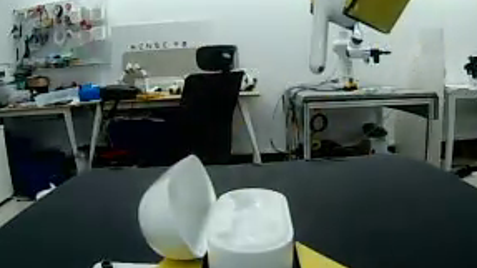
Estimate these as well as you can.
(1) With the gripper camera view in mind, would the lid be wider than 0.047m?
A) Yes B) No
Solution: B
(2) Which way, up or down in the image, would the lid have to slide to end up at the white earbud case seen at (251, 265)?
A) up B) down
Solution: B
